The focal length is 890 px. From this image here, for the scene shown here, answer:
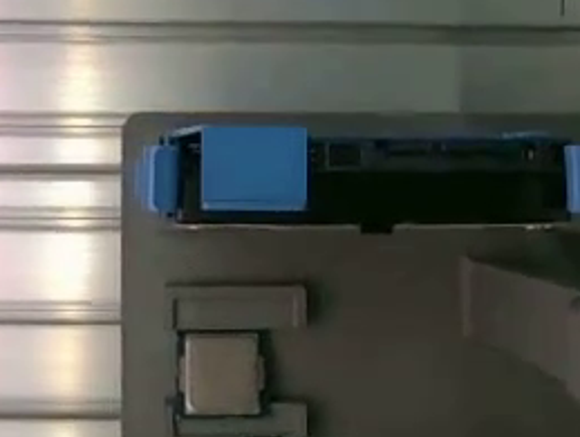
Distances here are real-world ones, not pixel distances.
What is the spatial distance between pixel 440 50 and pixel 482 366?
134mm

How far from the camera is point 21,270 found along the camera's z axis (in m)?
0.372

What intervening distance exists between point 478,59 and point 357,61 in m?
0.052

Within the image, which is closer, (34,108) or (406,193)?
(406,193)

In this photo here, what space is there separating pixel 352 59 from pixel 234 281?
107mm

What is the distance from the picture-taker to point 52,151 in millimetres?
370

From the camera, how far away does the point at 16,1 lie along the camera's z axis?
36.6cm

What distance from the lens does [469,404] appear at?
0.384 m

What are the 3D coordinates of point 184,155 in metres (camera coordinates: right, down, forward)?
(-0.026, -0.016, 0.220)

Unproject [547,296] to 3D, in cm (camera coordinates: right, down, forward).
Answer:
(7.9, 2.3, 28.1)

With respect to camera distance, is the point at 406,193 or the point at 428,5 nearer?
the point at 406,193

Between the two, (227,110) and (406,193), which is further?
(227,110)

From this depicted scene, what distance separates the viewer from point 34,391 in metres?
0.375

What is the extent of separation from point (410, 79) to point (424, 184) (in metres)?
0.164

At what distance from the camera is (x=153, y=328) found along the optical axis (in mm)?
369

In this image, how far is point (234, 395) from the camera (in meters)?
0.364

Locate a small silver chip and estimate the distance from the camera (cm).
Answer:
(225, 377), 36.4 cm

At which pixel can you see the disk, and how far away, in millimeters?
[437, 175], 228 millimeters

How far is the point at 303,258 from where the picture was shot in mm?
373
